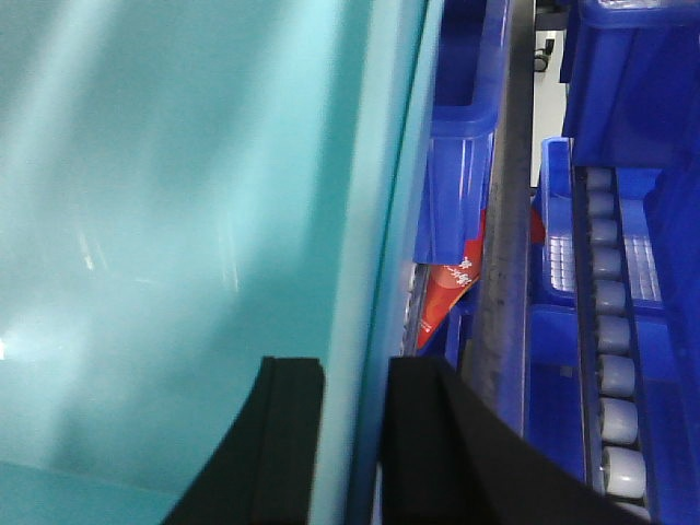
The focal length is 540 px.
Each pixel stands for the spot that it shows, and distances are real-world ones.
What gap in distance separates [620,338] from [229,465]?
0.420 m

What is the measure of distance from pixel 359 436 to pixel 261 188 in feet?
0.377

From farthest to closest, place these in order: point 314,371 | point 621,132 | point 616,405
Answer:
point 621,132 → point 616,405 → point 314,371

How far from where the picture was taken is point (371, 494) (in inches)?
4.08

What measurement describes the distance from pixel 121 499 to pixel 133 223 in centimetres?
9.9

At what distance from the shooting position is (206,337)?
20.0 centimetres

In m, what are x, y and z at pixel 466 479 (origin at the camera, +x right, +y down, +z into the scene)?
(0.016, 0.033, 0.076)

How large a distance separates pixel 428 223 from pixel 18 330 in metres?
0.307

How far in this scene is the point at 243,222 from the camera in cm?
20.0

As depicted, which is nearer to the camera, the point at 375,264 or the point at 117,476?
the point at 375,264

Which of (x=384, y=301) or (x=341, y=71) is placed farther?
(x=341, y=71)

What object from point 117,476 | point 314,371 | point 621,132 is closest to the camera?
point 314,371

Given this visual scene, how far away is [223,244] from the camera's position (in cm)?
20.0

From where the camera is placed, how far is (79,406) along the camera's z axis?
0.206m

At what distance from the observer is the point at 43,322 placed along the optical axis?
0.712 feet

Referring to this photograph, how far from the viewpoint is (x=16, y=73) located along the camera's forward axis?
233mm

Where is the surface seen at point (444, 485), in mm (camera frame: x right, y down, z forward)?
(14, 35, 80)

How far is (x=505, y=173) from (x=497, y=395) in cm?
20.0

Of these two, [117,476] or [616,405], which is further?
[616,405]

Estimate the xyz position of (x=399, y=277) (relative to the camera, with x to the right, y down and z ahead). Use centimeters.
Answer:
(1.2, 0.7, 12.8)

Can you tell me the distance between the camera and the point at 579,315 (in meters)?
0.459

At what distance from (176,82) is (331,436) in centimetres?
16.1

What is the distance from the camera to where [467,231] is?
1.504ft
